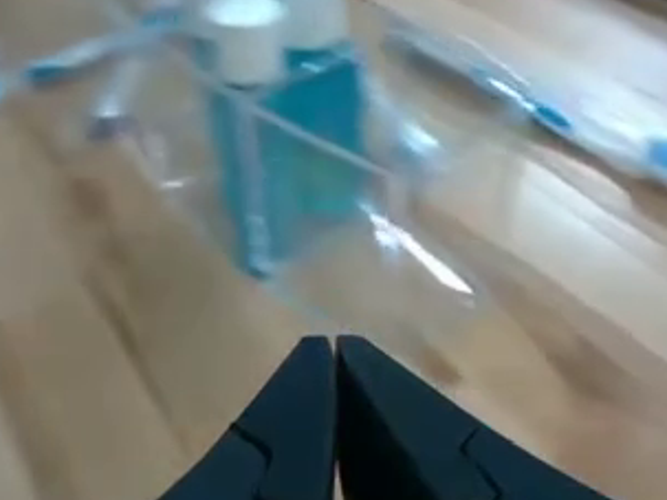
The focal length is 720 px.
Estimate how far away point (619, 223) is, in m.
0.280
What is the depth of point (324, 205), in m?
0.277
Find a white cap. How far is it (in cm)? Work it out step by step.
Position in the image: (243, 14)
Edge pixels: (212, 39), (282, 39)
Apparent size = 282 - 212 = 70 px
Physical size ≈ 2.2 cm
Depth = focal length * physical size / apparent size = 720 * 2.2 / 70 = 22.6 cm
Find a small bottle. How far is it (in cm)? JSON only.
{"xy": [252, 146], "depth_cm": 24.0}
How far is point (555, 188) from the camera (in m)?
0.297
